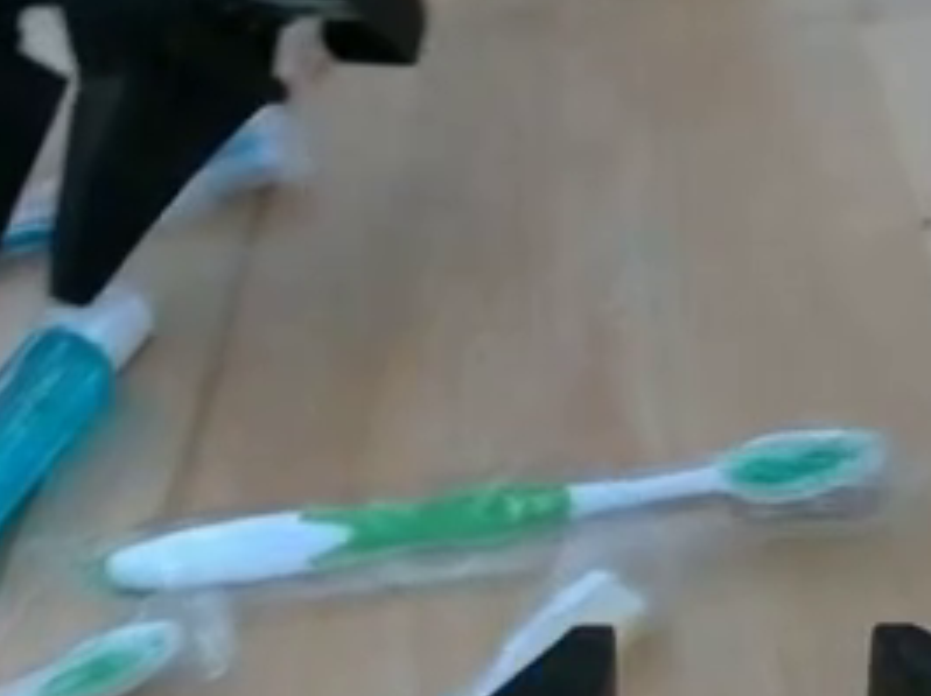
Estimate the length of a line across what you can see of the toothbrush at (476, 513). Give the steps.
Actual span ≈ 17.5 cm
Opposite edges: (108, 559), (886, 462)
Span in the image = sqrt((886 - 108)^2 + (559 - 462)^2) = 784 px
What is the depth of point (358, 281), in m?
0.314
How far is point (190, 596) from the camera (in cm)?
25.1
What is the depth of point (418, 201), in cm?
33.1
